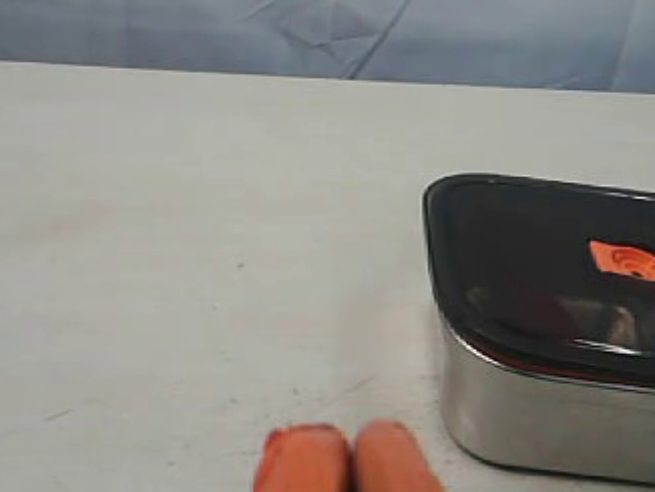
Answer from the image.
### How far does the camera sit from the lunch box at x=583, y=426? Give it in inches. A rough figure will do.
15 in

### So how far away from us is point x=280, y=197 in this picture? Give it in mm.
585 mm

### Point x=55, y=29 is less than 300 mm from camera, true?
no

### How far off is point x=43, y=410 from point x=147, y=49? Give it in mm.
426 mm

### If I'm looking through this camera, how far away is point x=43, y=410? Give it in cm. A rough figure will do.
42 cm

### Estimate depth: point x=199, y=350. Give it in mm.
462 mm

